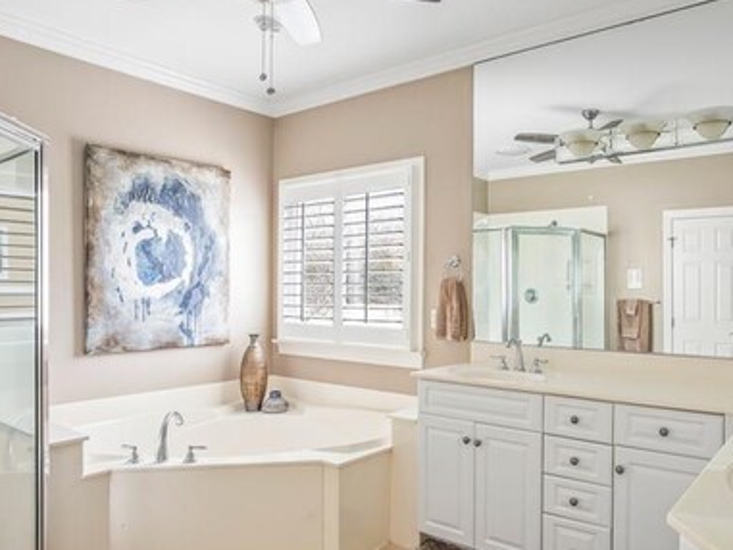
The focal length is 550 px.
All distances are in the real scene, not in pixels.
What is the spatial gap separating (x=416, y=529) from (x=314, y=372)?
55.4 inches

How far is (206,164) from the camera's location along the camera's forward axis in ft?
12.5

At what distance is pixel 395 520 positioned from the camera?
2854 millimetres

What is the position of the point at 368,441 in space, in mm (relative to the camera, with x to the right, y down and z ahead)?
(26, 896, 2972)

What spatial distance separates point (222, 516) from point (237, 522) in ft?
0.25

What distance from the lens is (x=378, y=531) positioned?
2814 mm

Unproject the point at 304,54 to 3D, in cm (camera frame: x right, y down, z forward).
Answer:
(-32, -124, 328)

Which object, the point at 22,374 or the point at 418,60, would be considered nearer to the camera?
the point at 22,374

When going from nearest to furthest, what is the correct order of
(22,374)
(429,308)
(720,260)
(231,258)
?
(720,260) < (22,374) < (429,308) < (231,258)

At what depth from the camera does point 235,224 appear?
3990 mm

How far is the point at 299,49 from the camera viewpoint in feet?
10.5

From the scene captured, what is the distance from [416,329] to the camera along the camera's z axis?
329 cm

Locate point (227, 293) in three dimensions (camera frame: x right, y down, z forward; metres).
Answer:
(-0.89, 0.13, 3.89)

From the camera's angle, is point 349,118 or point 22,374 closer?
point 22,374

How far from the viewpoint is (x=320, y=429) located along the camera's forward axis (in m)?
3.48

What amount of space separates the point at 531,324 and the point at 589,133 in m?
1.00

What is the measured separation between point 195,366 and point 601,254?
2.62 meters

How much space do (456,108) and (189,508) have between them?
2460 mm

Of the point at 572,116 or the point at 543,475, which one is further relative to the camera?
the point at 572,116

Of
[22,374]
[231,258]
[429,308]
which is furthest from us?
[231,258]

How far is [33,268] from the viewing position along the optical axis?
2.57 m

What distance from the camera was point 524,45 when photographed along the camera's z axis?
9.20 ft

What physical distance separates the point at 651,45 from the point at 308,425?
282cm
